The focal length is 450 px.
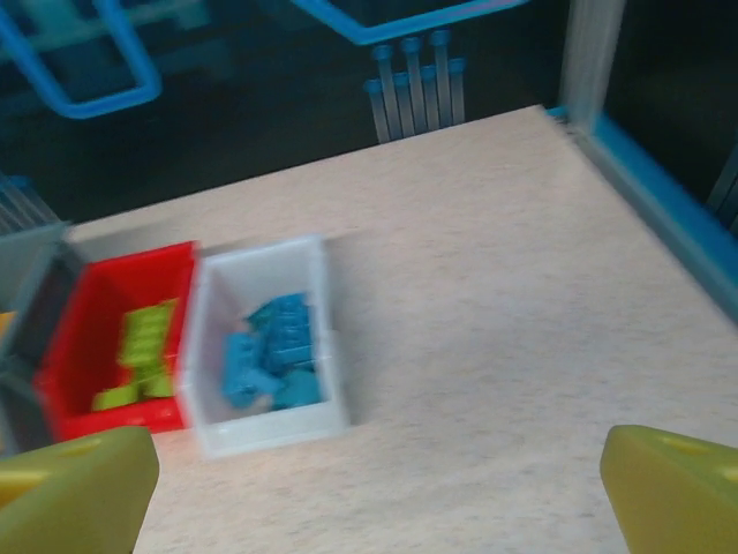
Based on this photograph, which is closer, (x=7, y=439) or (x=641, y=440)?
(x=641, y=440)

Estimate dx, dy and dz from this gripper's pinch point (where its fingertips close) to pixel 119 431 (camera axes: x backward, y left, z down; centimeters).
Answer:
(0.7, 4.9, -0.6)

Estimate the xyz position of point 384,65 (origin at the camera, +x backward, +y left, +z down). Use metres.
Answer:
(-0.574, -0.018, -0.276)

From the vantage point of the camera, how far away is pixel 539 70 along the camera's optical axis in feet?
2.002

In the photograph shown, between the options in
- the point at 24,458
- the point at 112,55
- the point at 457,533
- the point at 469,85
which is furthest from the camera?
the point at 469,85

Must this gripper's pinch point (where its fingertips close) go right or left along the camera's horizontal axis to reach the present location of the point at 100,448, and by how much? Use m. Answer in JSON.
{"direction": "left", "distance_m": 0.049}

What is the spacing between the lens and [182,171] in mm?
636

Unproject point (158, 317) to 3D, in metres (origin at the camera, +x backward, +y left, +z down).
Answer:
(-0.456, 0.215, 0.037)

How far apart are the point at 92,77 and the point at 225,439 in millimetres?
462

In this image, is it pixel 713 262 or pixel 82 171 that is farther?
pixel 82 171

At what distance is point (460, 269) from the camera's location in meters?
0.471

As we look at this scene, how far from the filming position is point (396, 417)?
1.240ft

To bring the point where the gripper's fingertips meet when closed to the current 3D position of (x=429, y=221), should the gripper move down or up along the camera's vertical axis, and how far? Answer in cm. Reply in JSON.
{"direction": "up", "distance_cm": 10.5}

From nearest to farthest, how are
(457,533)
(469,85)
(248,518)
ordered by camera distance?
(457,533), (248,518), (469,85)

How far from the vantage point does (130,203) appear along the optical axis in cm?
66.0

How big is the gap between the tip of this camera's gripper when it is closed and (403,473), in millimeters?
279

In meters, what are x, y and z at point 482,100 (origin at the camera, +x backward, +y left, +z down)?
(-0.629, -0.157, -0.253)

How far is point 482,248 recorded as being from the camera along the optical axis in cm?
48.4

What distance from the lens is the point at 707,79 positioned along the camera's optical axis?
0.427 metres

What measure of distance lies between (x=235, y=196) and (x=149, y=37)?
0.211 m

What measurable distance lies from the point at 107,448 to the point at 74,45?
0.594m

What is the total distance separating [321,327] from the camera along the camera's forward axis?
1.170ft

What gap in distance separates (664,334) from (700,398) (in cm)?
6.0

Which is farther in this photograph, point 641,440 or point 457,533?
point 457,533

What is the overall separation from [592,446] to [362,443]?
0.576ft

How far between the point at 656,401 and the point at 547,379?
0.265 ft

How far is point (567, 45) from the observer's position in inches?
23.19
